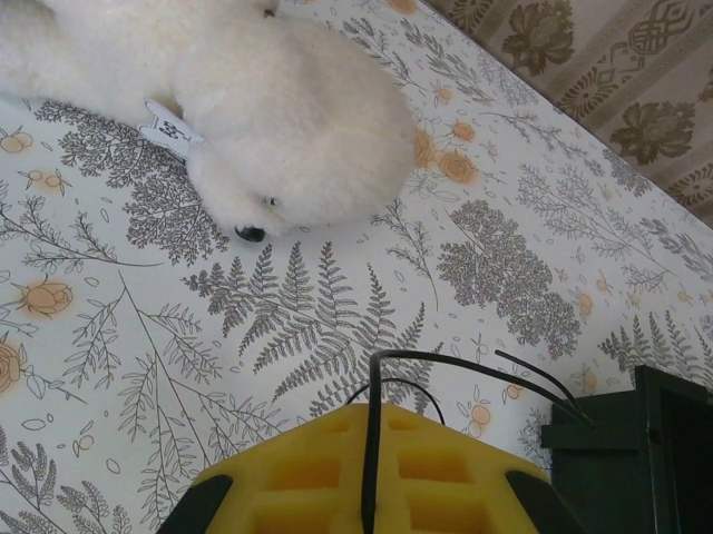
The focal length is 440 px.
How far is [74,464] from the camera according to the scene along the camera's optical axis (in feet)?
0.636

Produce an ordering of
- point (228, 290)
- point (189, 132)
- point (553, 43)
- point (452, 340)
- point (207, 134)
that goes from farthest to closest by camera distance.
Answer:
point (553, 43), point (452, 340), point (228, 290), point (189, 132), point (207, 134)

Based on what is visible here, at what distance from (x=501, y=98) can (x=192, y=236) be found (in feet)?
0.966

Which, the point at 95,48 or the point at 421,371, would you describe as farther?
the point at 421,371

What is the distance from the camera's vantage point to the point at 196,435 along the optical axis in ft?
0.701

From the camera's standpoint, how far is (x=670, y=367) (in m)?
0.333

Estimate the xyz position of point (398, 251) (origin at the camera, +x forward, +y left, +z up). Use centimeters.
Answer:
(29.1, -2.5, 1.1)

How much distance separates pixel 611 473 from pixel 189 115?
0.266 metres

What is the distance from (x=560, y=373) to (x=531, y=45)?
309mm

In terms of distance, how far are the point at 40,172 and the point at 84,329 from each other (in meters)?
0.094

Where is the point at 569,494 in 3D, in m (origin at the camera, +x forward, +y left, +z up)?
(0.246, -0.120, -0.130)

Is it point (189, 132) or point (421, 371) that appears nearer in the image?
point (189, 132)

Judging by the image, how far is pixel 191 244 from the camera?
24.8 cm

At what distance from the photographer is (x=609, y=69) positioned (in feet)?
1.281

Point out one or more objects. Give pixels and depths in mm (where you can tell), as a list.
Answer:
- thin black cable (468, 365)
- black box (652, 446): 203 mm

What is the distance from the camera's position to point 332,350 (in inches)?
9.90

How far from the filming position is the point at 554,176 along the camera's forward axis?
1.215 ft

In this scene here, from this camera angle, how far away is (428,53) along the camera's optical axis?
1.236 ft
